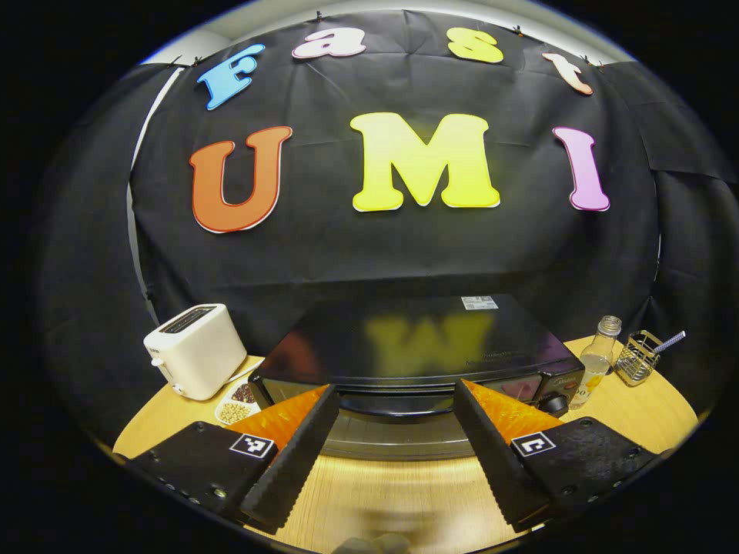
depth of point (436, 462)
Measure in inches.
8.5
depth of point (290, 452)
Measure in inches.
2.6
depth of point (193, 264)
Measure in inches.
20.6
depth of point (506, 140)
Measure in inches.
16.9
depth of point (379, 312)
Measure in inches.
12.1
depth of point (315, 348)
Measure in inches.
9.2
